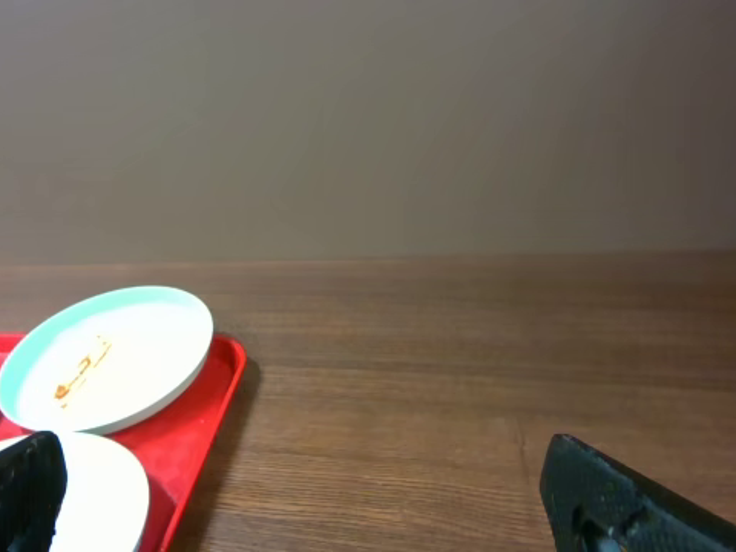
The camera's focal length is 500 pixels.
**To get rid of the back plate near (x=106, y=356) with a single half-width crop, which side should I cut away, left or right?
A. right
B. left**
B. left

**If a grasp were aimed at the exact centre of this view, on which side of the gripper would the back plate near (x=106, y=356) be, right or left?
A. right
B. left**
B. left

